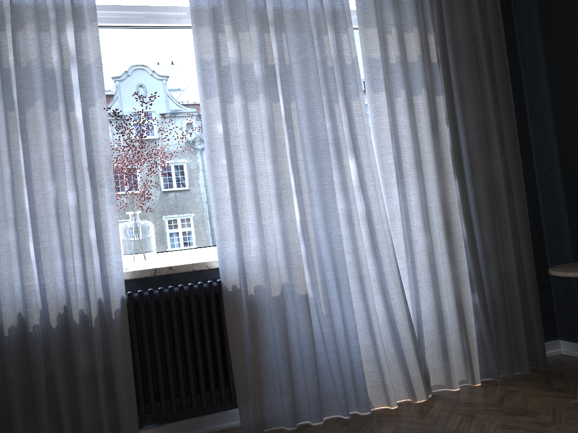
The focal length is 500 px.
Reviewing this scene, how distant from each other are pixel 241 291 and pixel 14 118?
1251mm

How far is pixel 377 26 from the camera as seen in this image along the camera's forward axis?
8.87 ft

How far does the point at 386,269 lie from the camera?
2.54 m

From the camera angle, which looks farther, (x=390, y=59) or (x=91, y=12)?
(x=390, y=59)

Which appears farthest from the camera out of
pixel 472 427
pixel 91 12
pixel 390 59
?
pixel 390 59

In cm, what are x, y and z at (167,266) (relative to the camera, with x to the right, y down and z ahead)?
(-59, 20, 244)

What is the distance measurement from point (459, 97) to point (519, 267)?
1030mm

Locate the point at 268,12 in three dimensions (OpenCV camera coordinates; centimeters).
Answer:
(-10, -108, 254)

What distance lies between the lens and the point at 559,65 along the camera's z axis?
9.50 feet

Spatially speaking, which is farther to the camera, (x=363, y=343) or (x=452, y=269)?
(x=452, y=269)

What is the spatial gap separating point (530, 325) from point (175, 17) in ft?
8.68

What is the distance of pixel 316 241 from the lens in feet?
8.13

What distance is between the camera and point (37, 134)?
2.19 m

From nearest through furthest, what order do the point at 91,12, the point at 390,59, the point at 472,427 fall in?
1. the point at 472,427
2. the point at 91,12
3. the point at 390,59

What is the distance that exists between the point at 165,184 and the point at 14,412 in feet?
4.20

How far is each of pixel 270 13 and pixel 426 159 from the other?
43.9 inches

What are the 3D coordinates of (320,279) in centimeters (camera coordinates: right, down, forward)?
(16, 27, 246)

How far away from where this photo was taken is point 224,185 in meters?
2.41

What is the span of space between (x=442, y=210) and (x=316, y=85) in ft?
3.16

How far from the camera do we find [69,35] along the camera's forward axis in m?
2.28

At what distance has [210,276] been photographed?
100 inches

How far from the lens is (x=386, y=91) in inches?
105
